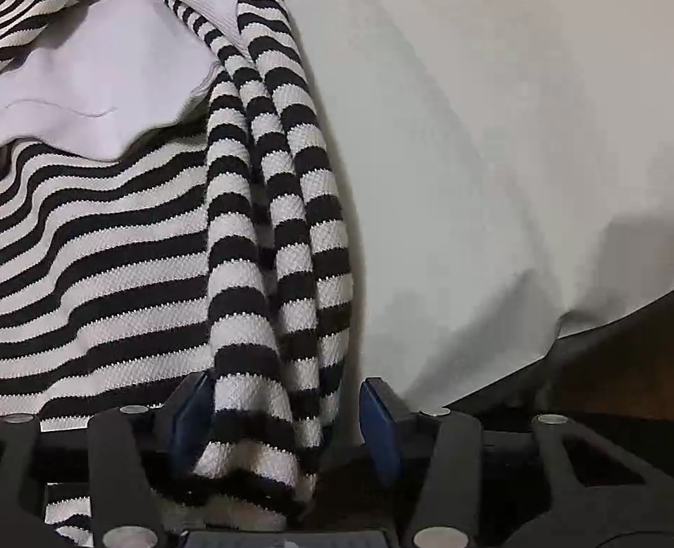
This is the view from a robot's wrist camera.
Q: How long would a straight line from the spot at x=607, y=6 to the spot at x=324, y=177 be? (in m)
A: approx 0.174 m
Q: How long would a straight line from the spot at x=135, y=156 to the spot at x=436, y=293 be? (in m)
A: approx 0.125 m
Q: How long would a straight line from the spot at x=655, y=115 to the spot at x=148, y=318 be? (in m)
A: approx 0.214 m
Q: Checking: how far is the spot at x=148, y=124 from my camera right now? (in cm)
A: I'd estimate 19.9 cm.
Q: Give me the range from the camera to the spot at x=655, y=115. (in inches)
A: 7.4 in from the camera.
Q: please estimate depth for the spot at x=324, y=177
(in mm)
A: Estimated at 170 mm.
